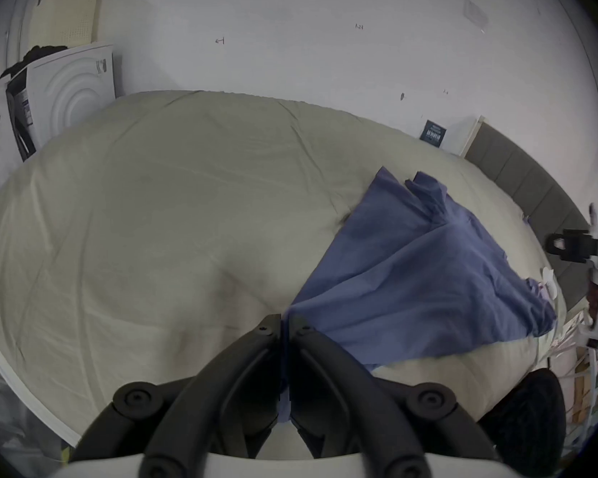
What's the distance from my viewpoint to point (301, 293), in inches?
7.7 inches
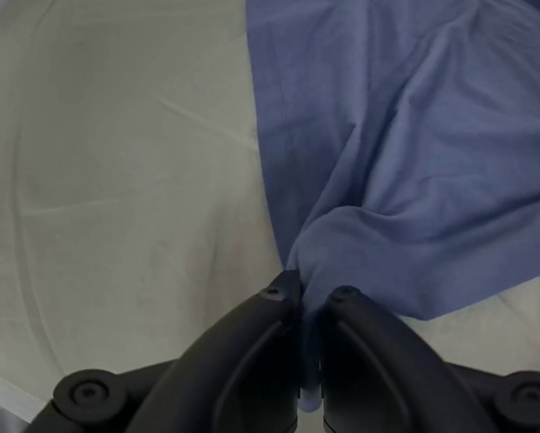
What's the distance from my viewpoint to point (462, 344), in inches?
4.8 inches
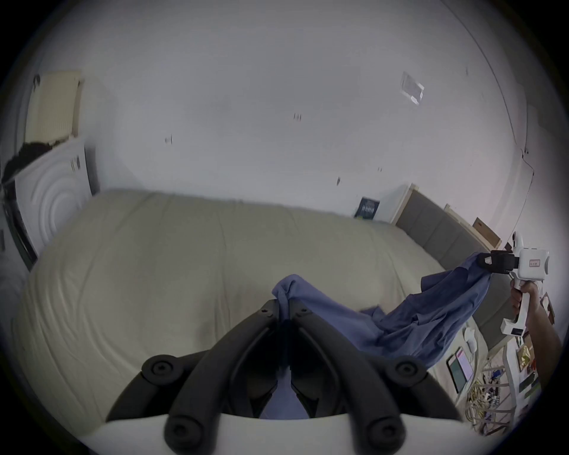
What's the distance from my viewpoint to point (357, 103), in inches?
27.2 inches
